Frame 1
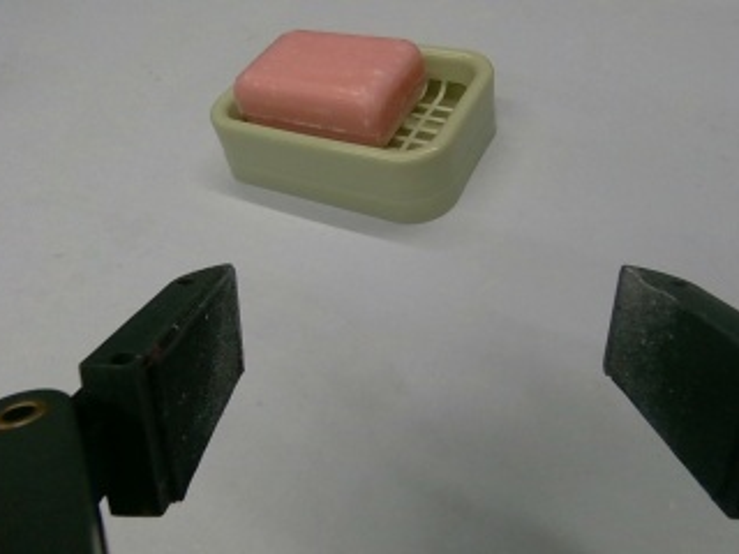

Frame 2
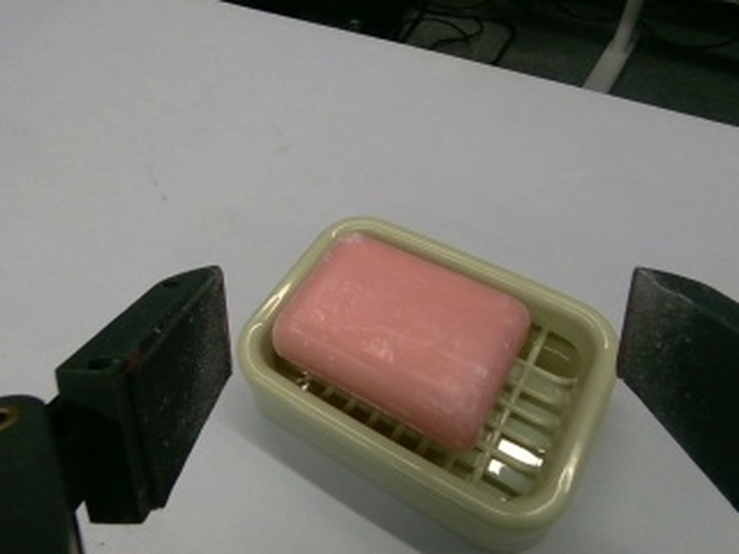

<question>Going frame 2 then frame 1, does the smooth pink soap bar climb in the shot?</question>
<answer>yes</answer>
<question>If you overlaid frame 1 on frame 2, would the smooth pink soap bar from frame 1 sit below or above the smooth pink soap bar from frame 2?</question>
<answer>above</answer>
